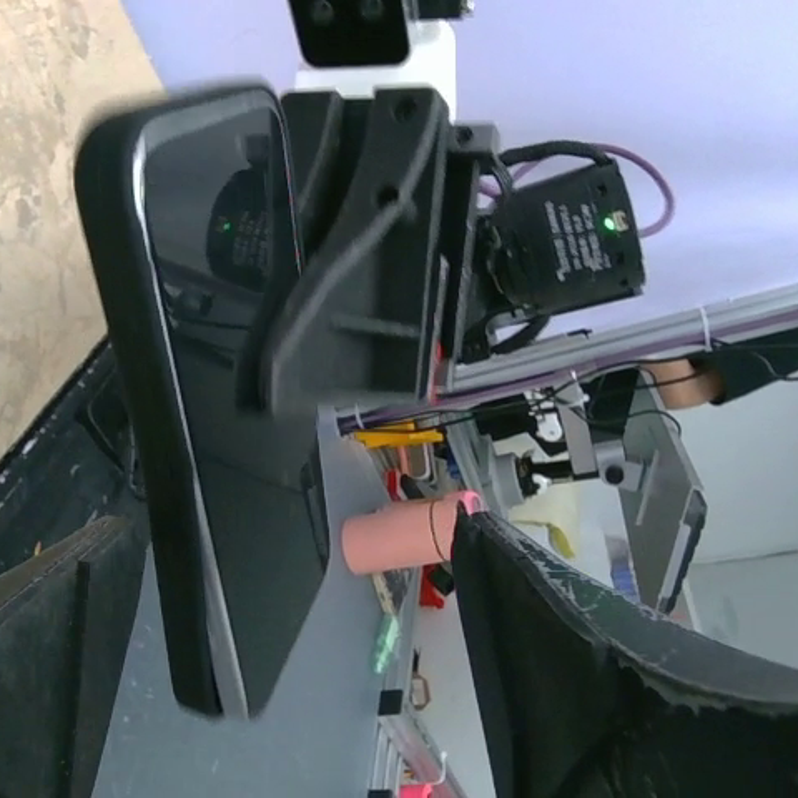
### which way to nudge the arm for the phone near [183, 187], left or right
left

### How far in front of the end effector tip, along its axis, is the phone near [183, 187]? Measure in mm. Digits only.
38

